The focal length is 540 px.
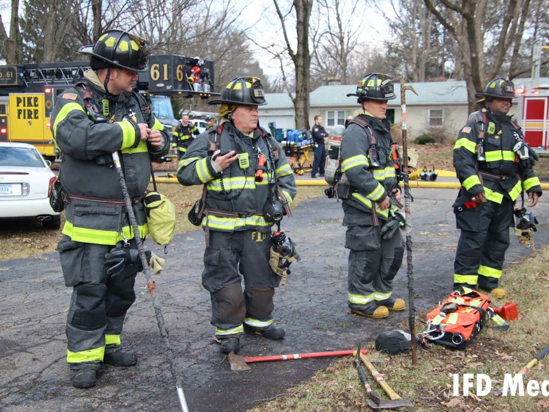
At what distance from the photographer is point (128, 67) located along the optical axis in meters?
3.78

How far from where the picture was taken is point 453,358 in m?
4.09

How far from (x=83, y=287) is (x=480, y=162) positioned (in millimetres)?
4044

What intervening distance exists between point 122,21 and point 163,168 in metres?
12.2

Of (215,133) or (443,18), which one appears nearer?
(215,133)

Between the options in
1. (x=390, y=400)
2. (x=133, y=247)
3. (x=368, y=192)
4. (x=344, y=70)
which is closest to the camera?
(x=390, y=400)

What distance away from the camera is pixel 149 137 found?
3.87 m

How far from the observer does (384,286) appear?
17.2ft

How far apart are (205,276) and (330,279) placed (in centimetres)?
235

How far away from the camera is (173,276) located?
256 inches

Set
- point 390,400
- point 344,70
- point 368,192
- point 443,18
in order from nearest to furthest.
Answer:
1. point 390,400
2. point 368,192
3. point 443,18
4. point 344,70

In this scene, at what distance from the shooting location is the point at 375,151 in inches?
196

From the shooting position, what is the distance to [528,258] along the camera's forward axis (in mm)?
6946

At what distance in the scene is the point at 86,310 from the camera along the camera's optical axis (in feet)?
12.2

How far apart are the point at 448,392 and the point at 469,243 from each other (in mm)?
2333

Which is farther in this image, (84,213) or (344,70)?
(344,70)

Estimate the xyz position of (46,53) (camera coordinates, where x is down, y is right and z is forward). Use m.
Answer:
(-6.41, -9.55, 22.90)

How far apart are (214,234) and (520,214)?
3.47 meters

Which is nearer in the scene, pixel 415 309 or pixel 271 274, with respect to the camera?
pixel 271 274

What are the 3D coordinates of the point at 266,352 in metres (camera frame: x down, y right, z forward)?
(1.16, -0.06, 4.31)

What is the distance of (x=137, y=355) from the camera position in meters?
4.18

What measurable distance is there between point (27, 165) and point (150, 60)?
1130 centimetres

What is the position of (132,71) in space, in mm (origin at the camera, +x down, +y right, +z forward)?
(-952, -1009, 3866)
